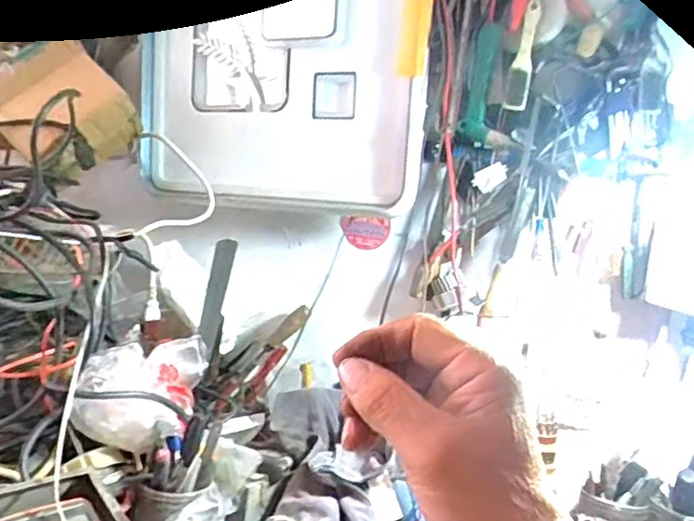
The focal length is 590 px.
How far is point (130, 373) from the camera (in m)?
0.65
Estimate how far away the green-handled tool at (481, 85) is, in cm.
86.0
